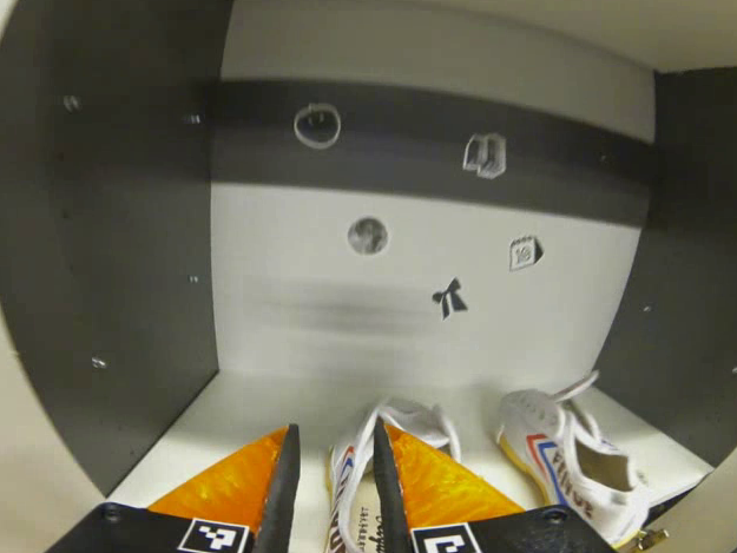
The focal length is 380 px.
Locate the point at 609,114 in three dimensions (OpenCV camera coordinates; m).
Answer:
(0.258, -0.192, 0.305)

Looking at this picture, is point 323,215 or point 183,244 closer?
point 183,244

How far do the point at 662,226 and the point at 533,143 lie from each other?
18.0cm

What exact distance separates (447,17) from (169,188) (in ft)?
1.014

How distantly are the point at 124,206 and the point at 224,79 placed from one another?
0.679 ft

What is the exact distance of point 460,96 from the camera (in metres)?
0.308

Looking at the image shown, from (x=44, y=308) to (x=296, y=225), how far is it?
10.28 inches

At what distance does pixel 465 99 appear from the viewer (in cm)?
30.9

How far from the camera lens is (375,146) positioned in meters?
0.329

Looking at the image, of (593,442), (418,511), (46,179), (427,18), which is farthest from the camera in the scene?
(427,18)

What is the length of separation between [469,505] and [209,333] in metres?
0.360

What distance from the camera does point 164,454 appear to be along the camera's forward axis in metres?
0.231

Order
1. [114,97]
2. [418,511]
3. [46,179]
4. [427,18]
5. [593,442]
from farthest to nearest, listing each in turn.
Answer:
1. [427,18]
2. [593,442]
3. [114,97]
4. [46,179]
5. [418,511]

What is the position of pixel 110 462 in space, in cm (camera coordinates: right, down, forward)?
(-15.5, 13.0, 16.2)

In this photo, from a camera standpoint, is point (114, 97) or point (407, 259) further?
point (407, 259)

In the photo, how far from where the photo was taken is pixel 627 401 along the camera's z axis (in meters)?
0.334

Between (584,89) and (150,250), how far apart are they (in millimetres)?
430

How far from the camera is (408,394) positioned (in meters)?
0.411

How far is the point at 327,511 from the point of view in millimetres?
201

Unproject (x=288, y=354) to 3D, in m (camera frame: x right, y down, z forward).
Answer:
(-0.091, 0.102, 0.417)

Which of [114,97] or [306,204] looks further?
[306,204]

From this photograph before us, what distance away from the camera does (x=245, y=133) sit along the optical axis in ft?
1.059

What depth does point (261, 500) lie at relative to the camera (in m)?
0.081
